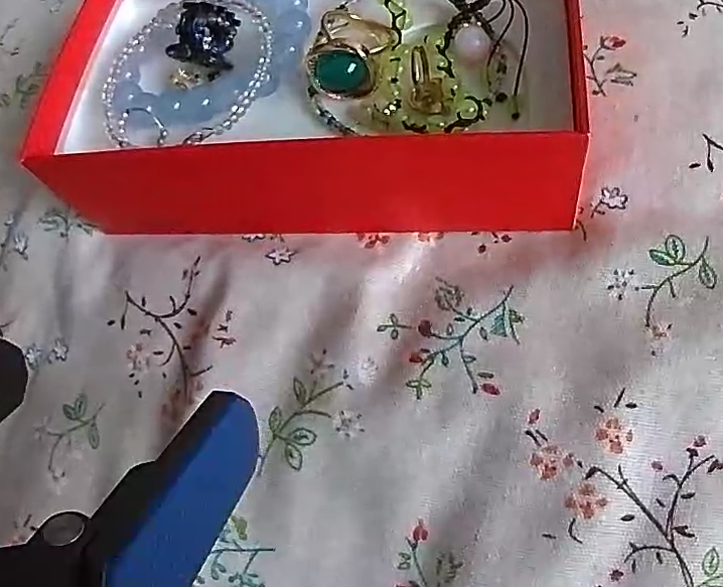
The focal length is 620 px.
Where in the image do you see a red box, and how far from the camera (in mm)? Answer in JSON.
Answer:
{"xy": [315, 180], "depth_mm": 175}

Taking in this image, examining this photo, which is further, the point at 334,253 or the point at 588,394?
the point at 334,253

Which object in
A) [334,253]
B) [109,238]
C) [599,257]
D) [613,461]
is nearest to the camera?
[613,461]

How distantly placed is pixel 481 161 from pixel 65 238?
0.561ft

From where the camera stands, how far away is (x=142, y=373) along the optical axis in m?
0.21

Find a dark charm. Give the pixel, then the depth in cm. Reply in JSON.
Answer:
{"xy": [206, 33], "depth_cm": 18.9}

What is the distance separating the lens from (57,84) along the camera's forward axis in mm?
197

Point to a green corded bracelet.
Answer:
(438,104)

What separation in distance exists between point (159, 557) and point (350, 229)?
13.9 centimetres

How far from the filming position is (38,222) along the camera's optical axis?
0.771 feet

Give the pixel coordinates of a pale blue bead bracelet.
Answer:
[280, 11]

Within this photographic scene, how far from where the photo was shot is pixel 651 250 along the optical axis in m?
0.17

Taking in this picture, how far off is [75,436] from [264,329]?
8.6 centimetres

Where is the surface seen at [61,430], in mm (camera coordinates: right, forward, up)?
(-114, 210, -52)

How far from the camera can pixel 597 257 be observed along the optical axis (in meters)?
0.18

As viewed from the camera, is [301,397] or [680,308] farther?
[301,397]

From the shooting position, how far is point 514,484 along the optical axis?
166 mm

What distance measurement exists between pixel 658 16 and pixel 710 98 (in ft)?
0.13

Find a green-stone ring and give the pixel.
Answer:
(337, 68)

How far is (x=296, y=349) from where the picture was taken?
0.20m

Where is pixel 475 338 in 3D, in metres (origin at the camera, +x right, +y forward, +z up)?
(0.034, 0.183, -0.014)

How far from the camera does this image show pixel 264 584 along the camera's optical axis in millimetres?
179
